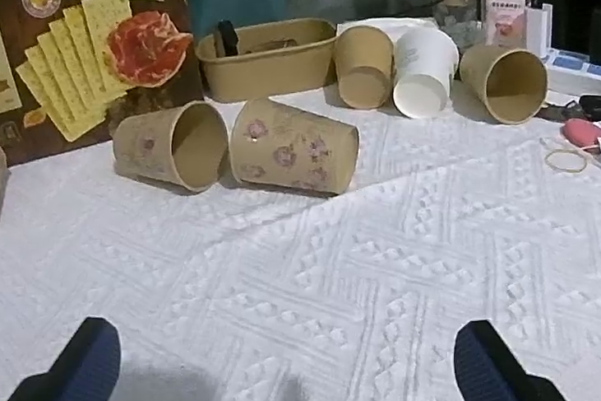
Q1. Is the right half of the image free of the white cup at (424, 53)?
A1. no

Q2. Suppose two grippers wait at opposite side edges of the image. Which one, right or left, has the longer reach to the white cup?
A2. left

